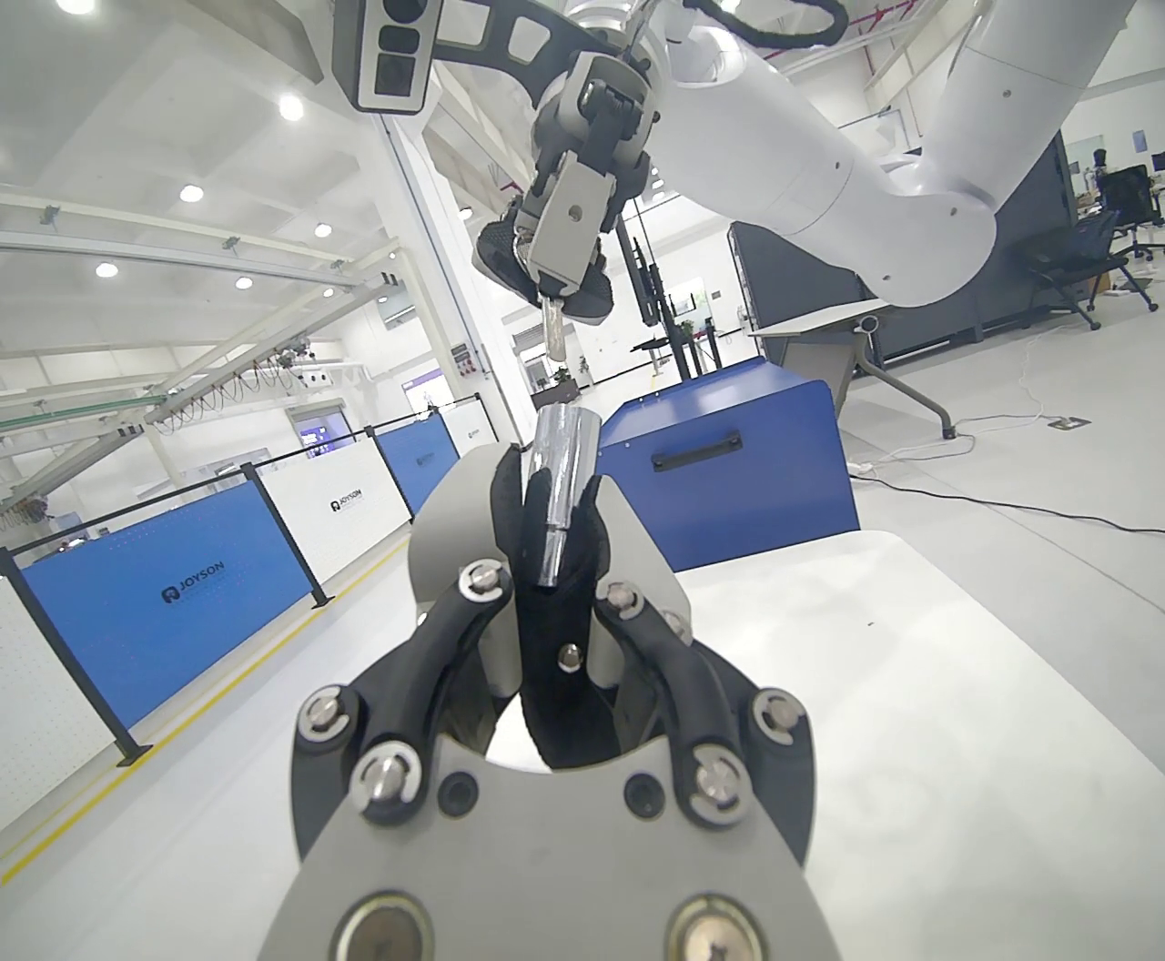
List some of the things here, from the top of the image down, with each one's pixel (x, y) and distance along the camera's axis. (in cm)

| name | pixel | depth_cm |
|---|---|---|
| dark gray partition | [780, 281] | 360.0 |
| white folding table | [827, 344] | 231.9 |
| white barrier panel | [468, 425] | 607.2 |
| blue barrier panel | [419, 454] | 498.4 |
| blue box | [745, 458] | 67.4 |
| white barrier panel | [337, 505] | 378.5 |
| blue barrier panel | [146, 607] | 243.6 |

